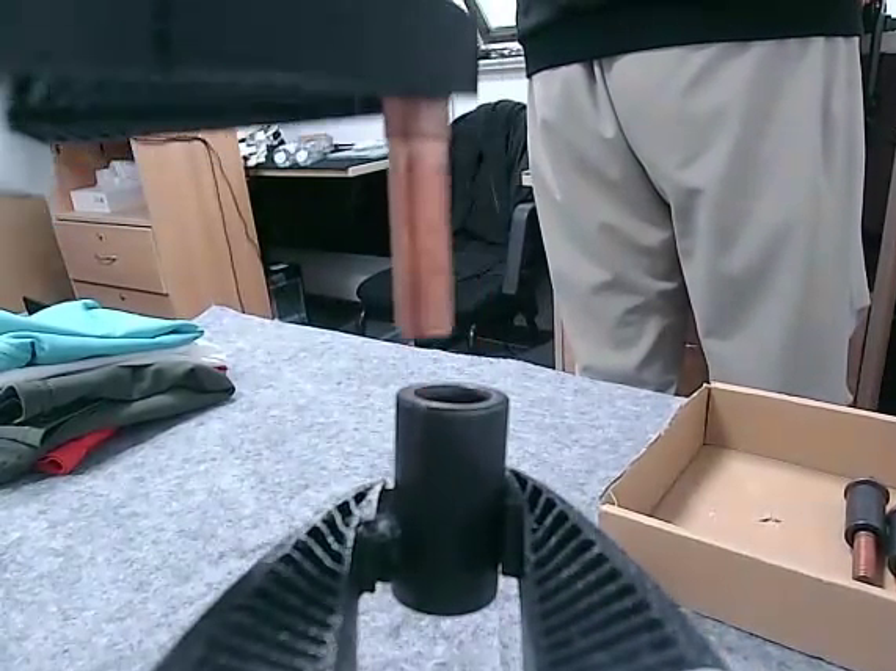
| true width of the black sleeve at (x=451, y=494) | 19 mm |
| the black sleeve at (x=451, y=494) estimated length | 39 mm |
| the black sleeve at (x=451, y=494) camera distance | 116 mm |
